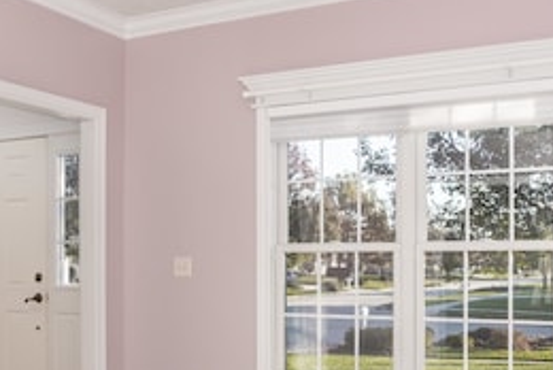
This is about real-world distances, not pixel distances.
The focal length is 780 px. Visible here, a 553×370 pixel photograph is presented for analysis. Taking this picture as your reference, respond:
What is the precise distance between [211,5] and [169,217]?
1377 mm

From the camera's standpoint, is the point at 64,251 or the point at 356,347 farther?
the point at 64,251

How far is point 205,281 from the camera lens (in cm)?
503

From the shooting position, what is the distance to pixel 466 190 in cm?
450

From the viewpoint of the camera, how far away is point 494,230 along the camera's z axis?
14.5ft

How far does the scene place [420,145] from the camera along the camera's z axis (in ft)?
15.2

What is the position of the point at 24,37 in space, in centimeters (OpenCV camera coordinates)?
(-146, -84, 455)

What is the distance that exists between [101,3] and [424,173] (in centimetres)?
224

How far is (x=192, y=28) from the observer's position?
522 centimetres

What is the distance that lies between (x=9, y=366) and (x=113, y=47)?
2.53 m

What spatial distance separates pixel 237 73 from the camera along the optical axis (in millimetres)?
5055

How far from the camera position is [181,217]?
16.9 ft

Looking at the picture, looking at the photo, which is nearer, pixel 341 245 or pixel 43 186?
pixel 341 245

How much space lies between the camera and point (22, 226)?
580cm

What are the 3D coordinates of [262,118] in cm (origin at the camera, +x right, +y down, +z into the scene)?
(-9, -40, 494)

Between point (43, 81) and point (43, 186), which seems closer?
point (43, 81)

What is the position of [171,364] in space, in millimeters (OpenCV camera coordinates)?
(-703, 1197, 5086)

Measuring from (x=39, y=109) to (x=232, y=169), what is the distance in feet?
4.07

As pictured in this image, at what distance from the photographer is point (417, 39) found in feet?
15.1

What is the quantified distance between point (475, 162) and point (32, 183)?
320 centimetres

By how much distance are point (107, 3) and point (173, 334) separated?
7.07 feet
